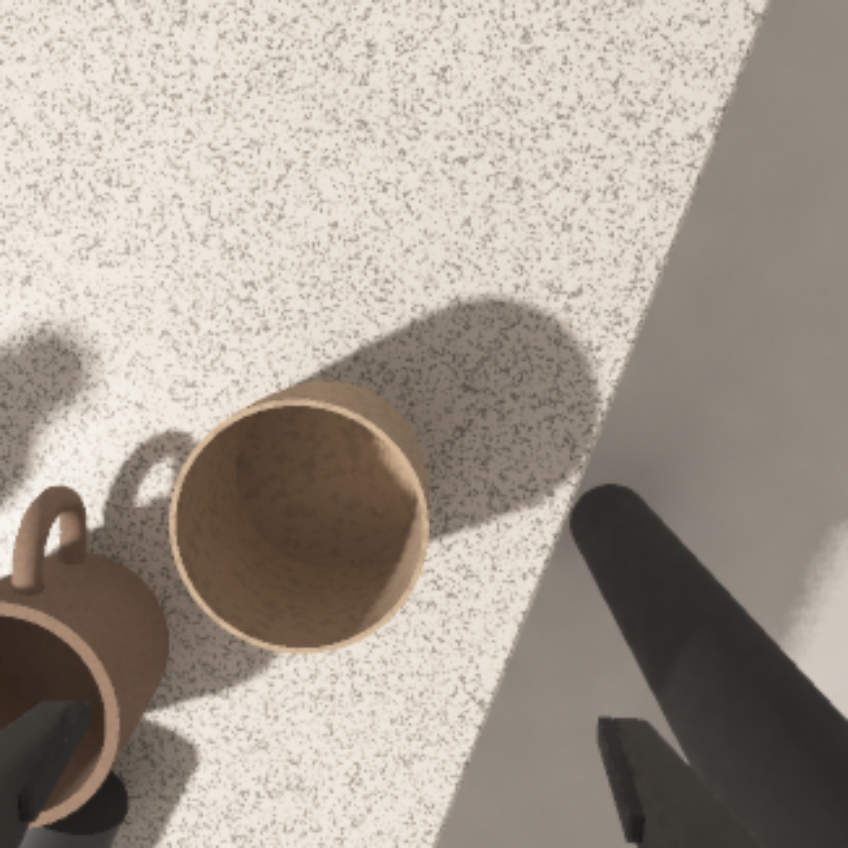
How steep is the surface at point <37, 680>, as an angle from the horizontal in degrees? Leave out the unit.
0
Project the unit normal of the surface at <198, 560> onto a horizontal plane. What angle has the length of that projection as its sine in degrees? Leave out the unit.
90
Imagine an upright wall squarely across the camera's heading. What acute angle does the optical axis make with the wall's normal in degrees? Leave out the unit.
82
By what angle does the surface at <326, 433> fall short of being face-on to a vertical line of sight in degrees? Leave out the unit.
0
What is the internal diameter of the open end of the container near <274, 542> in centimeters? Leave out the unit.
7.5
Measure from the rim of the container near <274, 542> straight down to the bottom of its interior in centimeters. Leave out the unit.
7.9
